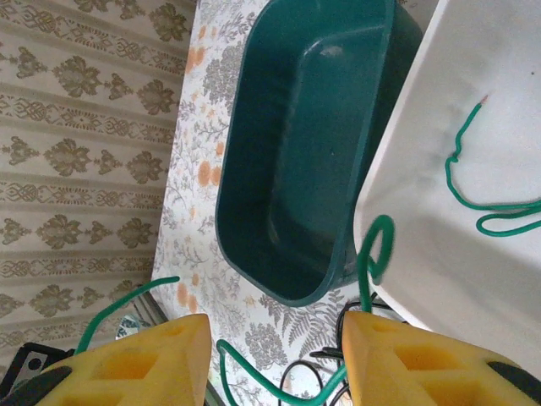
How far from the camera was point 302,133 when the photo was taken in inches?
13.21

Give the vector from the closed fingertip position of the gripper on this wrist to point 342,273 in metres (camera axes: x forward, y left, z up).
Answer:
(0.131, -0.046, -0.013)

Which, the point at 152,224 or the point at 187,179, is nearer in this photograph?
the point at 187,179

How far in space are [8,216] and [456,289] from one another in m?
0.667

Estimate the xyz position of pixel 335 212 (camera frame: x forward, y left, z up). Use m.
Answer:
(0.296, -0.056, -0.009)

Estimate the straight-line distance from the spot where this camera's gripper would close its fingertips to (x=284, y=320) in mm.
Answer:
266

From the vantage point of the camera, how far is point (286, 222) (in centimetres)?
34.4

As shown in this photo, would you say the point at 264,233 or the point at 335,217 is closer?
the point at 335,217

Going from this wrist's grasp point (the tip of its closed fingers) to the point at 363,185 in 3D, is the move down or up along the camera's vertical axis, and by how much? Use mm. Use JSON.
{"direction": "up", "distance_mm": 46}

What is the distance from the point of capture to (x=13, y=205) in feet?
1.826

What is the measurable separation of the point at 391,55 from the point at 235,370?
1.257ft

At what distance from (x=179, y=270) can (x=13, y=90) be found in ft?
1.274

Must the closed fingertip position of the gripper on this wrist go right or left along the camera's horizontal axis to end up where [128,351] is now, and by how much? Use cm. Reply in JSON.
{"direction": "left", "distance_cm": 3.3}

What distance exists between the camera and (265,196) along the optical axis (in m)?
0.356

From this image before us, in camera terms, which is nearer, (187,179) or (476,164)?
(476,164)

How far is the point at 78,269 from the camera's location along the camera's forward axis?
0.645 meters

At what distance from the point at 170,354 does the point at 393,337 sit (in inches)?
1.91

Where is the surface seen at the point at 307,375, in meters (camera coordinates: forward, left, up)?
(0.314, -0.033, -0.165)

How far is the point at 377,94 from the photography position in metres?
0.195

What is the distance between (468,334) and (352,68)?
0.224 meters

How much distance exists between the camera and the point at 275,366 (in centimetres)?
35.0

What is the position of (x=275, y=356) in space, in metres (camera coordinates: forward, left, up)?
(0.350, -0.003, -0.164)

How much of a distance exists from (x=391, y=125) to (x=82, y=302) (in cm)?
70.5

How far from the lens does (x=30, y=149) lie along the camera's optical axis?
55.0cm

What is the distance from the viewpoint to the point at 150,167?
677 mm

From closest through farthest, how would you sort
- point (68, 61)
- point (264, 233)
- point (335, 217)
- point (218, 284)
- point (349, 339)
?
point (349, 339)
point (335, 217)
point (264, 233)
point (218, 284)
point (68, 61)

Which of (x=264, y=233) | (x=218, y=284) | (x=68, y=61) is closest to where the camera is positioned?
(x=264, y=233)
